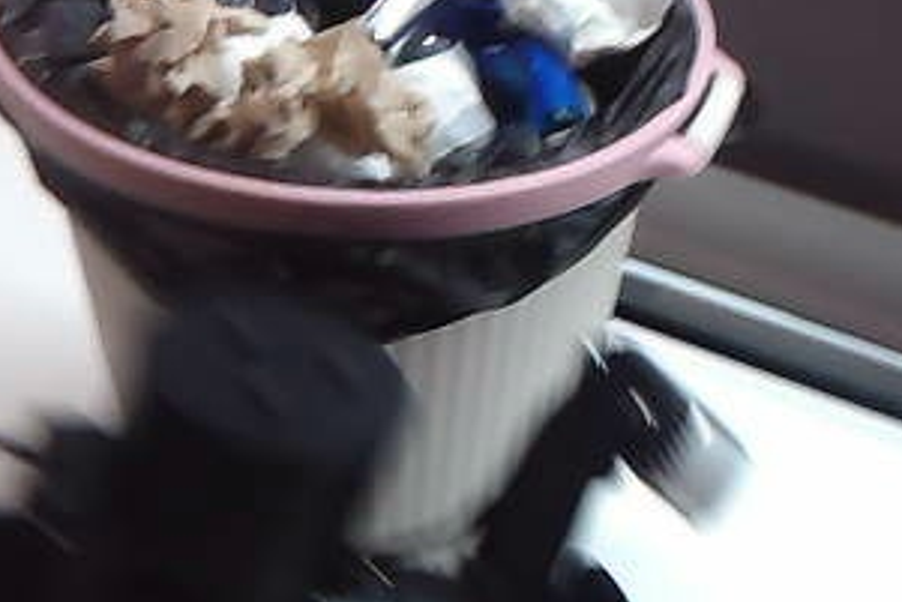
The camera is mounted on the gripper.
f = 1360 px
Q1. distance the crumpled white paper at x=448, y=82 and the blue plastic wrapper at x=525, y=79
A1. Approximately 27 mm.

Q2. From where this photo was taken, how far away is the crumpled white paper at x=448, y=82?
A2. The depth is 466 mm.

